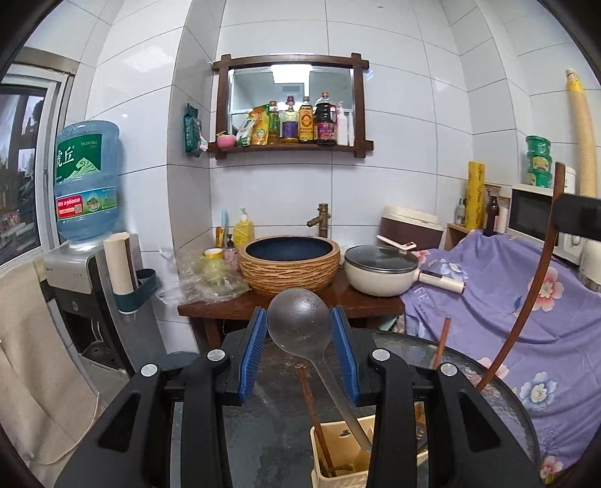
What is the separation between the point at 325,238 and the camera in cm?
105.8

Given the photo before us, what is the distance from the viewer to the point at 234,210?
108.3 centimetres

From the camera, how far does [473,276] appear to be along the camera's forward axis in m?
0.692

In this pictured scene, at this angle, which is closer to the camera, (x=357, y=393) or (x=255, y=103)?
(x=357, y=393)

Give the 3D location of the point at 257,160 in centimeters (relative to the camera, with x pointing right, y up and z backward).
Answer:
(-20.2, 43.7, -101.7)

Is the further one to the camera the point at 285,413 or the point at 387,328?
the point at 387,328

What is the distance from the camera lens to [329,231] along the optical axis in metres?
1.127

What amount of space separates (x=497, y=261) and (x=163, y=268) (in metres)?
1.325

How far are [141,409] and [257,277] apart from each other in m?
0.718

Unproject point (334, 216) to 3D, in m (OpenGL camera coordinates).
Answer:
(0.168, 0.178, -1.106)

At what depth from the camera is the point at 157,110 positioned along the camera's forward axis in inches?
22.35

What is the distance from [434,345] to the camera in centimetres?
50.6

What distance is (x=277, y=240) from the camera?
1.020m

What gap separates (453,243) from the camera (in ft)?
3.618

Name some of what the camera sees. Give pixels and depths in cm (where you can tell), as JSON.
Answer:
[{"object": "grey metal ladle", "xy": [301, 319], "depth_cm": 12.1}, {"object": "cream plastic utensil holder", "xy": [338, 462]}, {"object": "dark round glass table", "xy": [500, 398]}]

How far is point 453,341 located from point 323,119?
0.993 meters

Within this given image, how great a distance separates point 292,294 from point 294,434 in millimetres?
340

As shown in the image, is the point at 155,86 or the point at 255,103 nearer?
the point at 155,86
